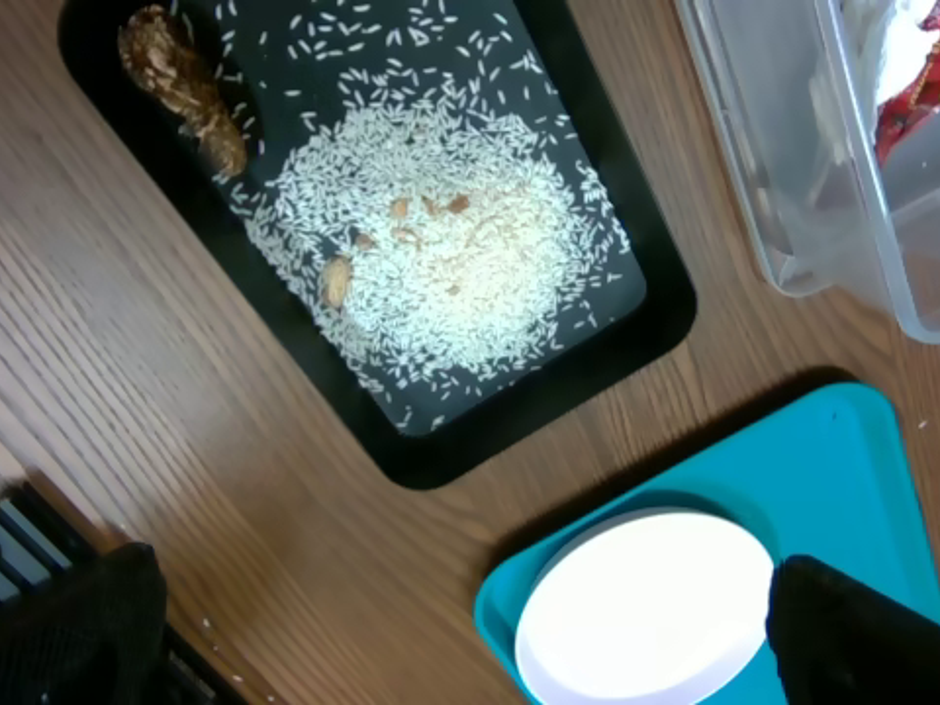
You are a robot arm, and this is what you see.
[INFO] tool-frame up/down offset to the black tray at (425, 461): down by 14 cm
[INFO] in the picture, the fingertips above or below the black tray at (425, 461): below
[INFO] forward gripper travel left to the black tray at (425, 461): 23 cm
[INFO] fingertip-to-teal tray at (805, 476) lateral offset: right by 23 cm
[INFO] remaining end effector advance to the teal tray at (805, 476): 28 cm
